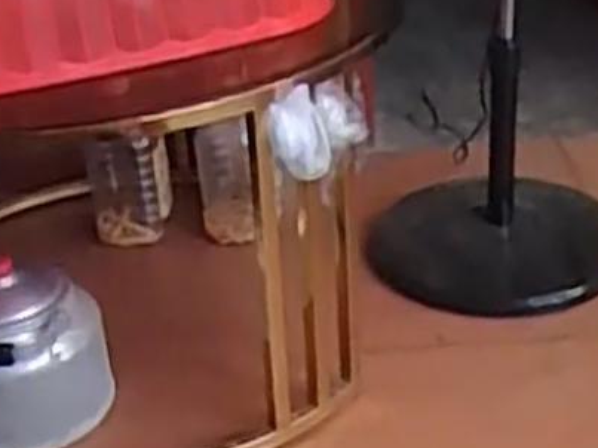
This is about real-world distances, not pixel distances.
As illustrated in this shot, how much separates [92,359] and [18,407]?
9.7 centimetres

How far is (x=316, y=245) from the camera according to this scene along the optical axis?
1559 millimetres

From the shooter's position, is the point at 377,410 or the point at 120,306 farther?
the point at 120,306

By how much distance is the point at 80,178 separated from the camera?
5.705 feet

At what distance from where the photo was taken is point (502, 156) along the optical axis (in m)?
1.648

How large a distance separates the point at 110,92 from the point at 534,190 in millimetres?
767

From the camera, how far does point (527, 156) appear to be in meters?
1.894

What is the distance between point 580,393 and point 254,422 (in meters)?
0.383

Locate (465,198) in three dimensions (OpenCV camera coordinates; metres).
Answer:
(0.246, -0.039, 1.698)

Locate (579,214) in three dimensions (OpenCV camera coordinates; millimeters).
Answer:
(402, -14, 1646)

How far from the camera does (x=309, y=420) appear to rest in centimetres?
133.2

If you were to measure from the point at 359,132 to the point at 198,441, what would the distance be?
0.433m

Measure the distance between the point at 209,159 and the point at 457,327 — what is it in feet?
1.365

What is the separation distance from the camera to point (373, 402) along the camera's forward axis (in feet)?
4.487

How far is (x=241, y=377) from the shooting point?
1.391 meters

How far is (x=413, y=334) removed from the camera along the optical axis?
1.488 meters

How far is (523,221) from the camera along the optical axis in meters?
1.620

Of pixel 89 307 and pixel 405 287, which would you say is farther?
pixel 405 287

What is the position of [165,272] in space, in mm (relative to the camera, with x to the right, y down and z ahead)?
(-186, 67, 1605)

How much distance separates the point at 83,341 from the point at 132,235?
0.388 meters
